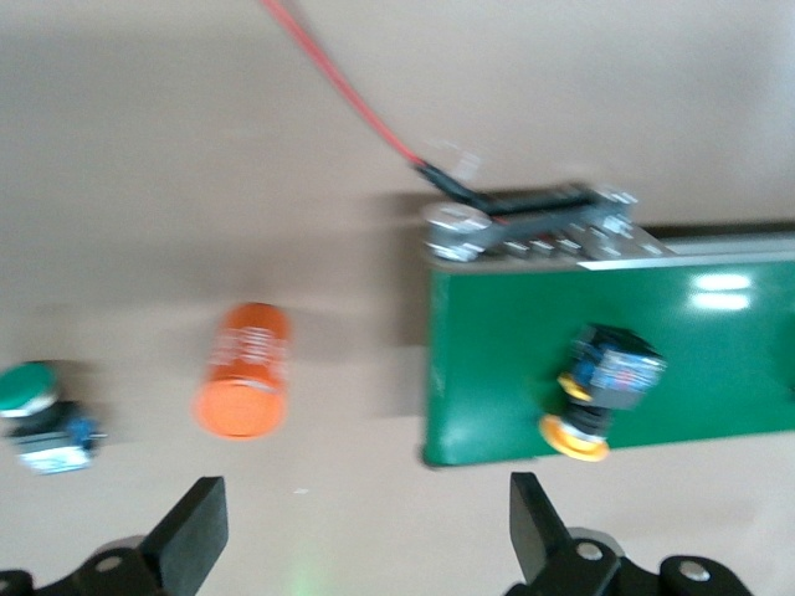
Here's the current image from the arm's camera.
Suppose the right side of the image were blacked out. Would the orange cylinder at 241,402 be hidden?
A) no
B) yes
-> A)
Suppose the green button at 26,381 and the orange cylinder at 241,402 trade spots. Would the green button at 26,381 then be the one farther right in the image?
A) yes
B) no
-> A)
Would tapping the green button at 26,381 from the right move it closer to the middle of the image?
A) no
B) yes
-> A)
